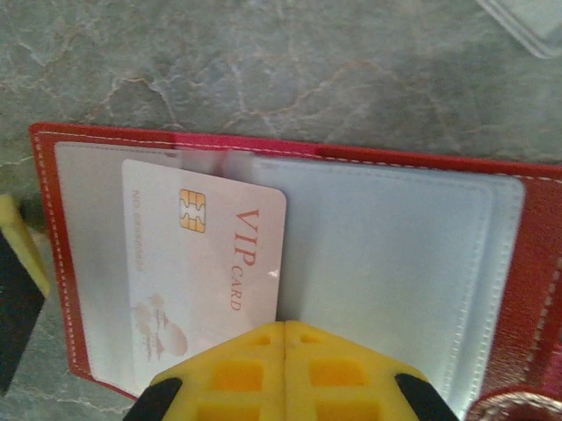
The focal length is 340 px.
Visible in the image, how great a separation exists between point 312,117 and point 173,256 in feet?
0.208

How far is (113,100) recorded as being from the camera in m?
0.107

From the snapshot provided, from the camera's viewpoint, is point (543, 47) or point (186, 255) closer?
point (543, 47)

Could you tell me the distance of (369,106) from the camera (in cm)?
8.1

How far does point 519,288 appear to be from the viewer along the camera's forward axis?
0.258 feet

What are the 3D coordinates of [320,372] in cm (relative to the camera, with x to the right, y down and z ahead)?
(0.7, 3.5, 7.1)

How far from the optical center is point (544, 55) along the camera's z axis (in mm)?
67

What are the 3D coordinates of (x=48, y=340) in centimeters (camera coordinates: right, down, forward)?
(-11.0, 6.2, 15.8)

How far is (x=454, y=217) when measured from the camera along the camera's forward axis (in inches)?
3.14

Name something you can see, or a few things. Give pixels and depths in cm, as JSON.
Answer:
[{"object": "card holder", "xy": [527, 220], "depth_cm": 7.4}]

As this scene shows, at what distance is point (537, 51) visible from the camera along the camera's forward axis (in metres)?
0.067

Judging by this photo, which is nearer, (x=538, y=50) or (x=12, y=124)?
(x=538, y=50)

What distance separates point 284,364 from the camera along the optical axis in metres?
0.068

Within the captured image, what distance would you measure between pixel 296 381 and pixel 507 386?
2.38 inches

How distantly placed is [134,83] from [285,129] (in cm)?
5.0

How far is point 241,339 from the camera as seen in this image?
79 millimetres

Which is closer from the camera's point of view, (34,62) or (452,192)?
(452,192)

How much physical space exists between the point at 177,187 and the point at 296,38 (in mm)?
54
